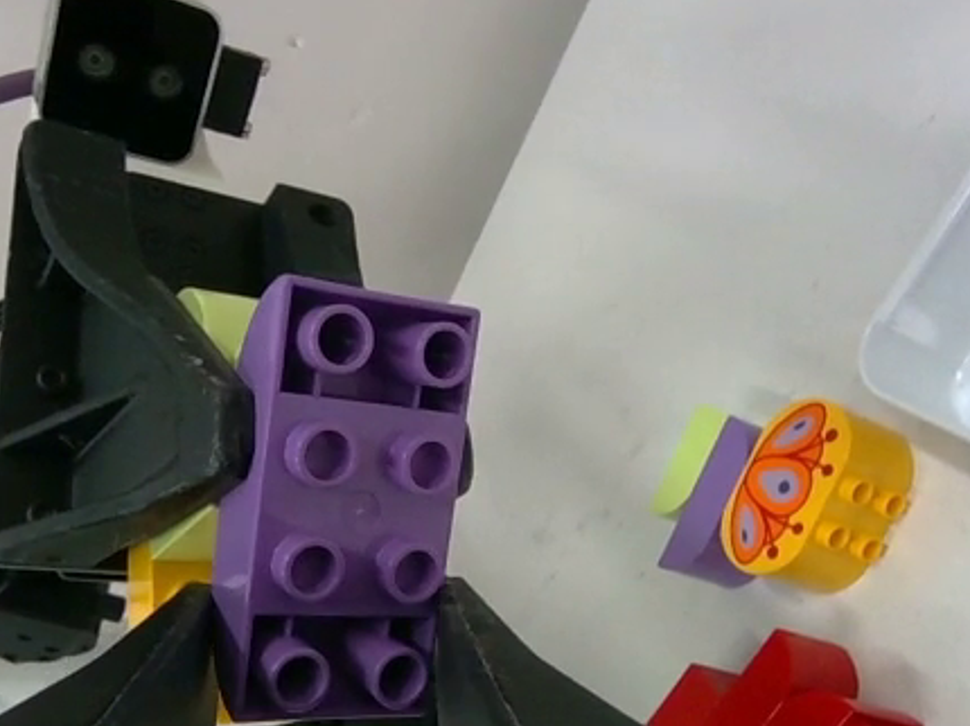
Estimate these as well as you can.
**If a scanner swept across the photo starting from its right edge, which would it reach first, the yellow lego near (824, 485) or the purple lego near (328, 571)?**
the yellow lego

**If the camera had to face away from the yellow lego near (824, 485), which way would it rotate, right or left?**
left

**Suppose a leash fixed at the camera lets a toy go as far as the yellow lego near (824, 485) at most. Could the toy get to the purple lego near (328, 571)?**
yes

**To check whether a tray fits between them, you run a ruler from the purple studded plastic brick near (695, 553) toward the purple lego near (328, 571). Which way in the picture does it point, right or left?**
left

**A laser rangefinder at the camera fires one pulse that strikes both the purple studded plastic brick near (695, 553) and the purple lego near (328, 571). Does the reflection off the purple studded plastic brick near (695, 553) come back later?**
yes

